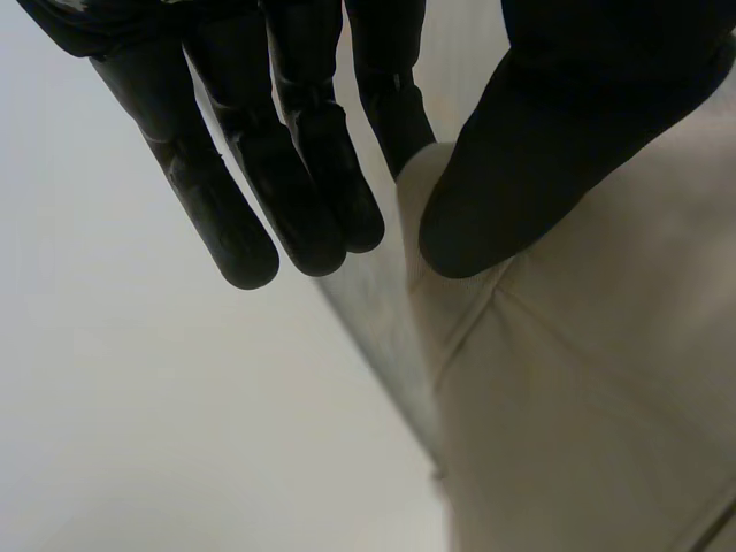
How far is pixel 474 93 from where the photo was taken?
0.536 m

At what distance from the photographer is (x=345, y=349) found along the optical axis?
603 millimetres

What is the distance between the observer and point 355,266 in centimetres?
60.3

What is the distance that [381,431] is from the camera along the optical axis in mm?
584

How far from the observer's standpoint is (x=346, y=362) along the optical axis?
0.595 meters

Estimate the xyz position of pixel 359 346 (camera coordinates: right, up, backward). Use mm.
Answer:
(-13, -91, -617)

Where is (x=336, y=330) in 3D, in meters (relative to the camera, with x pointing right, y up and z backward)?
(-0.043, -0.067, -0.598)

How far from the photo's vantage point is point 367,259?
59.9 centimetres

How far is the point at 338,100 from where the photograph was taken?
57.5 cm

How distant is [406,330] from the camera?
599 millimetres

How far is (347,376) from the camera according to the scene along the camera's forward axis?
0.589 metres

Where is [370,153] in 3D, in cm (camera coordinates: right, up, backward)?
(0.2, 16.2, -57.8)
